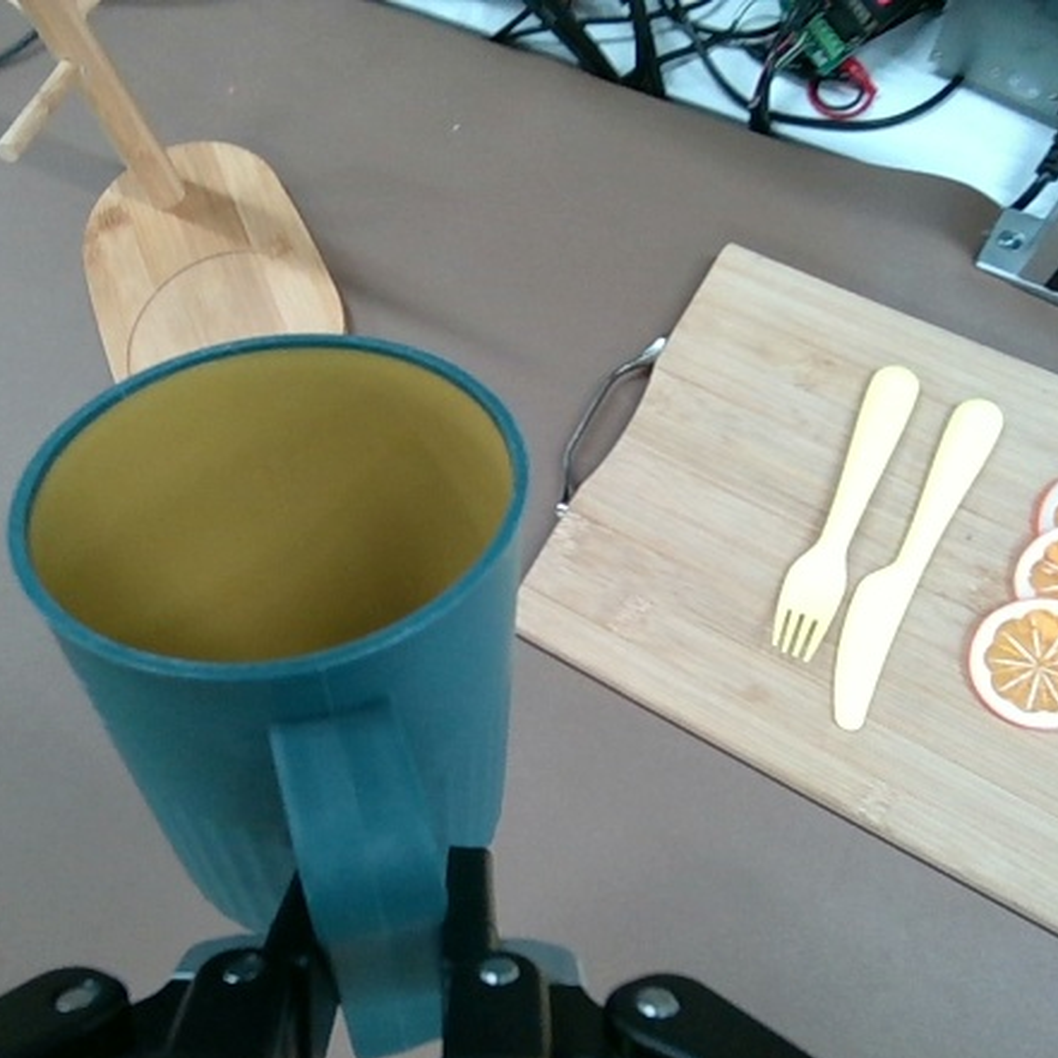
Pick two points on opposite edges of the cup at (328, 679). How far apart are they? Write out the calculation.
Physical size ≈ 6.9 cm
Opposite edges: (139, 789), (517, 571)
Apparent size = √((517 − 139)² + (789 − 571)²) = 436 px
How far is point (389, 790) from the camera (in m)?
0.120
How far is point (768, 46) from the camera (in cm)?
55.3
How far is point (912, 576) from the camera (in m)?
0.426
